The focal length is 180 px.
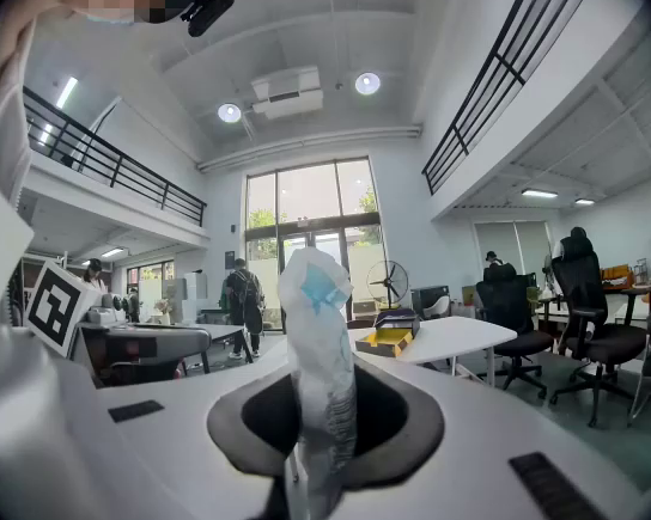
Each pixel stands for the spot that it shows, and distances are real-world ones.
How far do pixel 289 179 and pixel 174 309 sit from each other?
4.546 m

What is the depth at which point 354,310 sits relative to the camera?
11.678ft

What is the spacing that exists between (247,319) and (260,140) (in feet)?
15.444

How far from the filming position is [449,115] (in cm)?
248.3

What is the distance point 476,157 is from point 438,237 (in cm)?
205.8

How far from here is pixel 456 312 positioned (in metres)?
3.123

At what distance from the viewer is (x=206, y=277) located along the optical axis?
4270mm

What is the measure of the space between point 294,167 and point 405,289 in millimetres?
4205

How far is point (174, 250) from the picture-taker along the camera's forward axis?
447.7 centimetres

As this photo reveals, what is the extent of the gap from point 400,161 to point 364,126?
4.486 ft

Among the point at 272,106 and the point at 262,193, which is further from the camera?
the point at 262,193

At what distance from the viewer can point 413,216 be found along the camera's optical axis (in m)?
3.857

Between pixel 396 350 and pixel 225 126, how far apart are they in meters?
6.237

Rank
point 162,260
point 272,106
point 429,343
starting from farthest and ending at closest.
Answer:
1. point 162,260
2. point 272,106
3. point 429,343

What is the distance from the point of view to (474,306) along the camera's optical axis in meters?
3.107

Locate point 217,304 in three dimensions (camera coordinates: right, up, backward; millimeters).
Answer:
(-2731, -1100, -4142)

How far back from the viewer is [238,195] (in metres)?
4.531

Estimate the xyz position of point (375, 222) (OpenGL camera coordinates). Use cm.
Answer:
(117.3, 88.5, -417.9)

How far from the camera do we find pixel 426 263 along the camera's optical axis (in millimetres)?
3683

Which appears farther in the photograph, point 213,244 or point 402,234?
point 213,244

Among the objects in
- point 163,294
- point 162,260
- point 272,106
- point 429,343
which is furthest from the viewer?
point 162,260

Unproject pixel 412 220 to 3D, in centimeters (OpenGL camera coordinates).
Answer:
(196.8, 90.9, -385.1)

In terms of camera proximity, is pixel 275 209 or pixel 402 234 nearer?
pixel 402 234
